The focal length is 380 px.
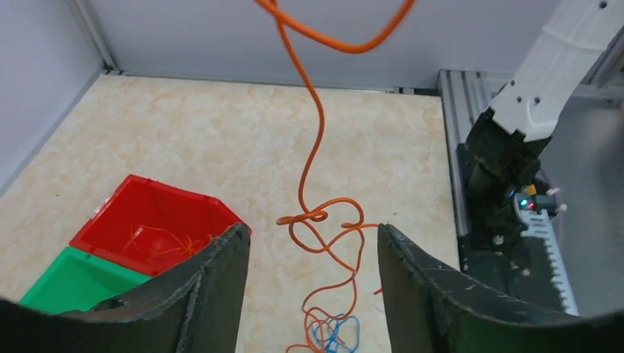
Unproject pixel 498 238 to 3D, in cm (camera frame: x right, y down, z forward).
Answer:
(25.3, 8.4, 50.9)

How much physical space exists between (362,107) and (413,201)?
0.738 ft

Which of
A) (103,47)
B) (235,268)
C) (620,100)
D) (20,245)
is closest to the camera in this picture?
(235,268)

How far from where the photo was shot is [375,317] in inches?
18.15

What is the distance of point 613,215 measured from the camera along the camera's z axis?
54.0cm

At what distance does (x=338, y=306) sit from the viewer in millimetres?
470

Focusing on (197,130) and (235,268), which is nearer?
(235,268)

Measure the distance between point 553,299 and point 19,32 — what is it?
0.912 m

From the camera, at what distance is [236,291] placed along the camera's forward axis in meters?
0.101

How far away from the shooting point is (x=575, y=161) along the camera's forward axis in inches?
23.96

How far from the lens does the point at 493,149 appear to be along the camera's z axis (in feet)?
1.511

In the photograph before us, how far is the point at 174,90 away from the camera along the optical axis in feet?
2.492

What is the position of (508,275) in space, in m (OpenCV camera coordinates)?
(0.255, 0.129, 0.484)

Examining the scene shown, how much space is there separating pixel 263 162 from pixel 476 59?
18.51 inches

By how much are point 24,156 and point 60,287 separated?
34.0 centimetres

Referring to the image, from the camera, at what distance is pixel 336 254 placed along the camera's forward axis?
1.693ft

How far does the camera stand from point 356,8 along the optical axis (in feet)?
2.296

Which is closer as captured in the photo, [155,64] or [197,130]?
[197,130]

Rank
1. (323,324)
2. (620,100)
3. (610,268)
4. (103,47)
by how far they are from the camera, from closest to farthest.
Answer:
1. (323,324)
2. (610,268)
3. (620,100)
4. (103,47)

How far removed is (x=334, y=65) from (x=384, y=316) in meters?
0.744

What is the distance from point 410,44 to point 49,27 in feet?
2.238

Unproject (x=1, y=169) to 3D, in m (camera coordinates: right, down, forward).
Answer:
(-0.515, -0.011, 0.619)

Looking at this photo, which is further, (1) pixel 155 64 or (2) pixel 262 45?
(1) pixel 155 64
